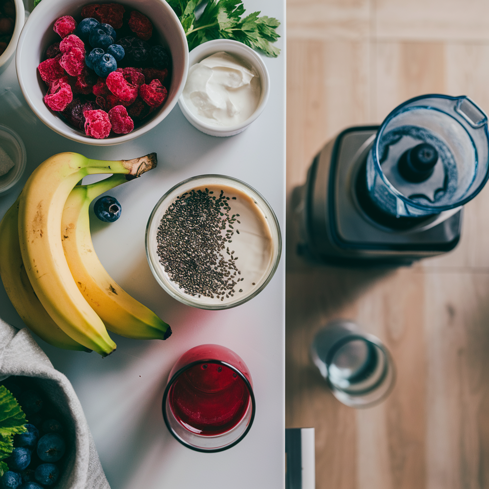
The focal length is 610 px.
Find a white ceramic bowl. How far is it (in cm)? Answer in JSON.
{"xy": [248, 59], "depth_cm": 47.3}
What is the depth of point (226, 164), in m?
0.50
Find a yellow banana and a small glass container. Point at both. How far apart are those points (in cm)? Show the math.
Yellow banana: at (49, 242), depth ~ 43.8 cm
Small glass container: at (238, 249), depth ~ 47.6 cm
Difference in the image plane ~ 13.6 cm
Depth difference = 47.6 - 43.8 = 3.8 cm
Distance = sqrt(difference in the image plane**2 + depth difference**2) = sqrt(13.6**2 + 3.8**2) = 14.1 cm
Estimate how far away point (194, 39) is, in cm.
49.0
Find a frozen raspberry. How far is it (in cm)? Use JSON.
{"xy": [105, 14], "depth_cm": 44.5}
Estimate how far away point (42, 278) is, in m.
0.44
